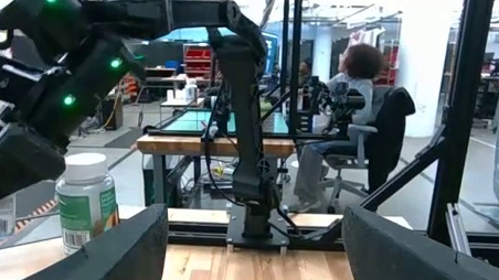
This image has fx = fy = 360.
> What is the lateral distance, with direction, from the gripper tips to the cap at (86, 164)?
16.3cm to the left to line up with the cap at (86, 164).
> Compute the distance along the gripper's forward axis from the finger tips to the cap at (86, 164).
The cap at (86, 164) is 25.8cm ahead.
